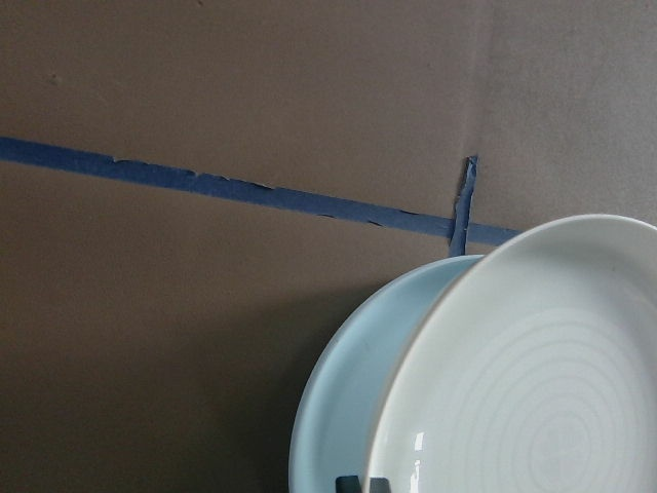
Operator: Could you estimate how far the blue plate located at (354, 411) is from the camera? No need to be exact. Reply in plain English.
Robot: Measured from the camera, the blue plate located at (354, 411) is 220 mm away.
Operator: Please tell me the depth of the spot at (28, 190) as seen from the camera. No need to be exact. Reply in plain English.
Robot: Relative to the camera, the spot at (28, 190) sits at a depth of 196 mm.
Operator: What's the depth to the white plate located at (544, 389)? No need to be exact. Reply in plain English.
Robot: The depth of the white plate located at (544, 389) is 191 mm.
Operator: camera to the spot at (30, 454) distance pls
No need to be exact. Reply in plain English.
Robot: The spot at (30, 454) has a depth from the camera of 195 mm.
